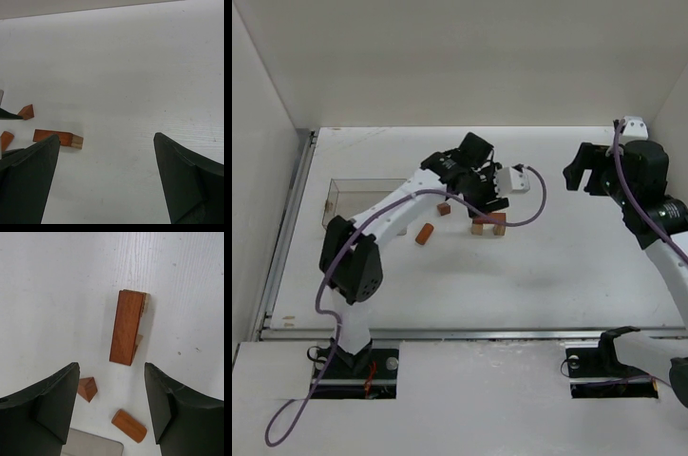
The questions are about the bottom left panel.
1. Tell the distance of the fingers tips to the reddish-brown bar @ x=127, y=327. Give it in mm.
approximately 80 mm
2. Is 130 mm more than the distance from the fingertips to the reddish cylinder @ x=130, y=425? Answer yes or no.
no
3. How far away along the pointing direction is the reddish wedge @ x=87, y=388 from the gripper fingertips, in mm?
approximately 57 mm
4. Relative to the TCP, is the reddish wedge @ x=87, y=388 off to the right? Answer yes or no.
no
